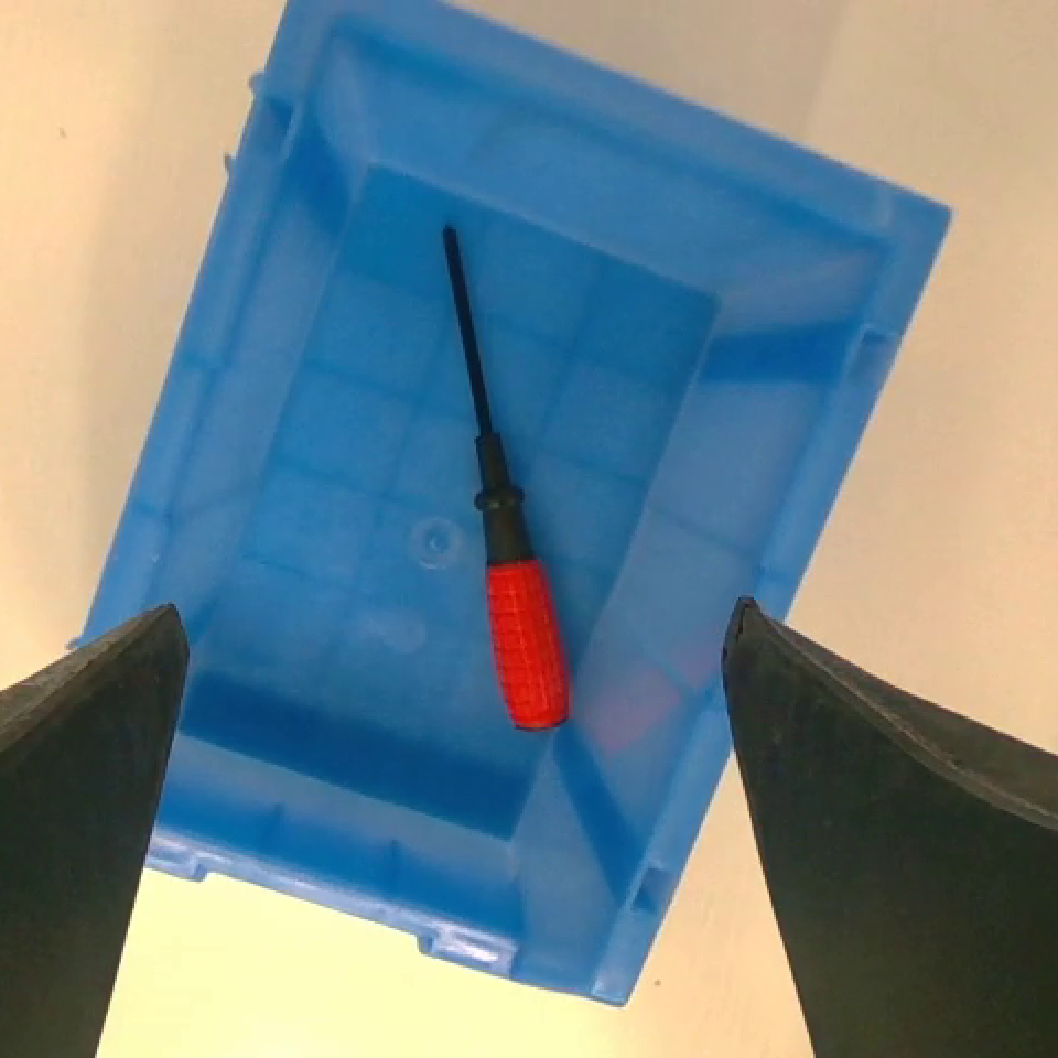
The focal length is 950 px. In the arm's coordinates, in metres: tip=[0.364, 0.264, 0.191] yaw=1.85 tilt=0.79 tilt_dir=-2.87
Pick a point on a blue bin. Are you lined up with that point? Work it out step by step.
Blue bin: pixel (697, 265)
Where the gripper would land if it went straight down: (446, 523)
Gap right in the image ≈ 0.078 m
Gap up in the image ≈ 0.083 m
Image right, in the arm's axes = (cos(yaw), sin(yaw)) = (cos(1.85), sin(1.85)) = (-0.276, 0.961)
Image up, in the arm's axes = (-sin(yaw), cos(yaw)) = (-0.961, -0.276)
Move = gap right × image right + gap up × image up = 0.078 × (-0.276, 0.961) + 0.083 × (-0.961, -0.276) = (-0.101, 0.052) m
Goal = tip + move = (0.364, 0.264) + (-0.101, 0.052) = (0.263, 0.316) m
Distance to move = √((-0.101)² + 0.052²) = 0.114 m
Lined up (within 0.02 m)? 0.114 ≥ 0.02, so no
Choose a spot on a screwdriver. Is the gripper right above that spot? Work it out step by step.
Screwdriver: pixel (527, 651)
Where the gripper would land if it went straight down: (446, 523)
Gap right in the image ≈ 0.027 m
Gap up in the image ≈ -0.040 m
Image right, in the arm's axes = (cos(yaw), sin(yaw)) = (cos(1.85), sin(1.85)) = (-0.276, 0.961)
Image up, in the arm's axes = (-sin(yaw), cos(yaw)) = (-0.961, -0.276)
Move = gap right × image right + gap up × image up = 0.027 × (-0.276, 0.961) + (-0.040) × (-0.961, -0.276) = (0.031, 0.037) m
Goal = tip + move = (0.364, 0.264) + (0.031, 0.037) = (0.395, 0.301) m
Distance to move = √(0.031² + 0.037²) = 0.048 m
Lined up (within 0.02 m)? 0.048 ≥ 0.02, so no
